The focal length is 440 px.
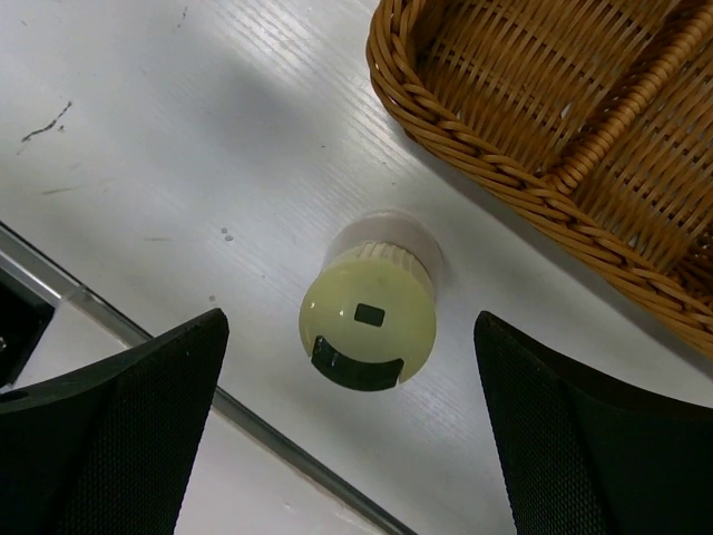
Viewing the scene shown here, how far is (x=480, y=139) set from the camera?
172 millimetres

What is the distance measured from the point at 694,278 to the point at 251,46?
0.831 ft

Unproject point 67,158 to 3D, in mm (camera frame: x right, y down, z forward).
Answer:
(-177, -62, 256)

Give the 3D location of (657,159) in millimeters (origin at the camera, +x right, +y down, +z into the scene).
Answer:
(145, -52, 216)

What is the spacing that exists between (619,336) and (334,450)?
18.1 centimetres

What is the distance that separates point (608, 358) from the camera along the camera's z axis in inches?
9.59

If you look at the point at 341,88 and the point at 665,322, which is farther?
the point at 341,88

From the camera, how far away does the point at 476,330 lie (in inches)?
5.76

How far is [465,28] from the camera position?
0.213 m

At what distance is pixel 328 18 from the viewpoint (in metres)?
0.227

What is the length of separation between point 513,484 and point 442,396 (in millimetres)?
151

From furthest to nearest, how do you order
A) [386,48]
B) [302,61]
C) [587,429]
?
[302,61], [386,48], [587,429]

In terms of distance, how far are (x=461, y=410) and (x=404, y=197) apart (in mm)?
129

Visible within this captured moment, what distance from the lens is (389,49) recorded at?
17.0 centimetres

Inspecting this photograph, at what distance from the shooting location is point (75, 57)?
244mm

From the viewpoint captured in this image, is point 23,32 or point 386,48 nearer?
point 386,48

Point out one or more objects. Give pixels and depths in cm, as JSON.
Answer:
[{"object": "yellow-green-capped shaker", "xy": [369, 330], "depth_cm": 14.5}]

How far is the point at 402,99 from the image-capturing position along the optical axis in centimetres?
17.1
